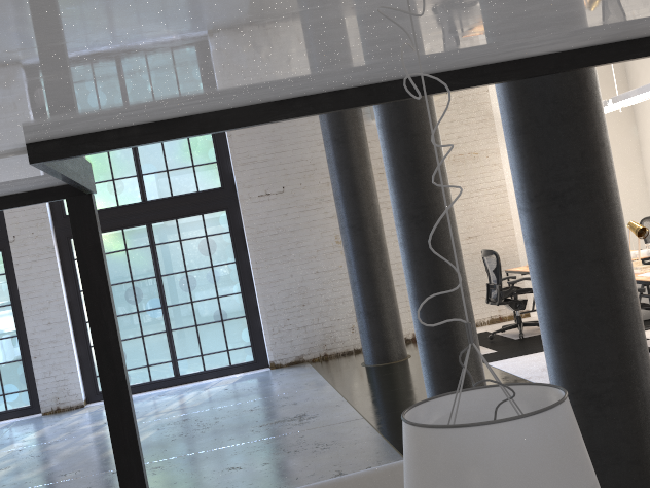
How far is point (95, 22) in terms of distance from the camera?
2.02 m

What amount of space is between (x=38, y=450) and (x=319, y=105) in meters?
6.86

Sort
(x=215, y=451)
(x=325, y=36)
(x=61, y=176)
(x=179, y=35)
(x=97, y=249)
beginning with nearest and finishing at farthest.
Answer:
(x=179, y=35), (x=325, y=36), (x=61, y=176), (x=97, y=249), (x=215, y=451)

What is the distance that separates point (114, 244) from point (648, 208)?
7.35m

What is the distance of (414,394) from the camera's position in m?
8.76

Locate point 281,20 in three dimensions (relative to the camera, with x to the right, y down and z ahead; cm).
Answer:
(-11, -58, 236)

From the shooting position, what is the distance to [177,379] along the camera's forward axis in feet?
39.9

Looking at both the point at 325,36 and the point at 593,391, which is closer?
the point at 325,36

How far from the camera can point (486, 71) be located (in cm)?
388

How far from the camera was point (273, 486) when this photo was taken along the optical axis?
645cm

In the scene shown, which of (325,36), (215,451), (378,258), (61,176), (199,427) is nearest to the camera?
(325,36)

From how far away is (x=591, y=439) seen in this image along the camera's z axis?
188 inches

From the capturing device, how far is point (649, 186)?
42.0ft

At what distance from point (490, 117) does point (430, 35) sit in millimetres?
9805

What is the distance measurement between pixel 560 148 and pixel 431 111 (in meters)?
3.21

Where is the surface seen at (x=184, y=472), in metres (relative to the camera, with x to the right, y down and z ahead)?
(-1.13, 1.84, 7.32)

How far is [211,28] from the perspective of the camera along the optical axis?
7.53ft

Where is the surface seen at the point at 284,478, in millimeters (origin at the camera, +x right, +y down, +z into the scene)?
(-296, 1694, 6608)

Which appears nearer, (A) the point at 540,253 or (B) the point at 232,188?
(A) the point at 540,253

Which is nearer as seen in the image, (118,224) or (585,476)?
(585,476)

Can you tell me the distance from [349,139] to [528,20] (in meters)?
7.80

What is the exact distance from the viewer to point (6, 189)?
521 cm

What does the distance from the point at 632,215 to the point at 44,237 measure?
7959 mm
